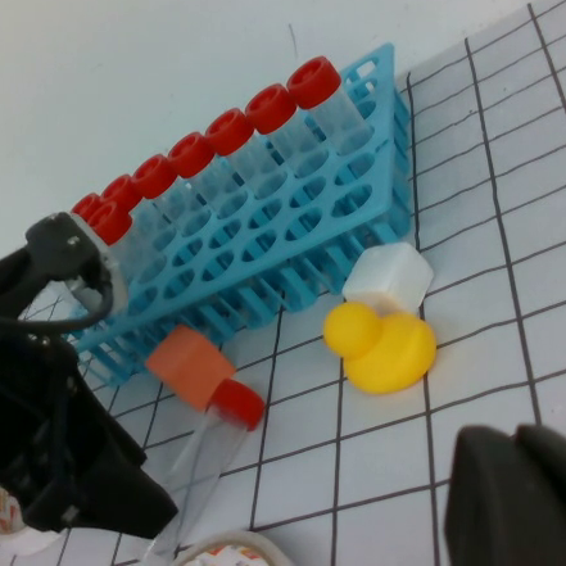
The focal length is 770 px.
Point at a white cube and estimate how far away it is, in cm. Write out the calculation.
Position in the image: (386, 279)
Edges: (356, 261), (424, 293)
Apparent span = sqrt((424 - 356)**2 + (293 - 261)**2) = 75 px
Physical span ~ 3.8 cm
Distance from the camera = focal length * physical span / apparent span = 770 * 3.8 / 75 = 39.0 cm
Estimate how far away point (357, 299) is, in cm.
40.0
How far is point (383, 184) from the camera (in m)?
0.410
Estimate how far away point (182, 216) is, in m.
0.525
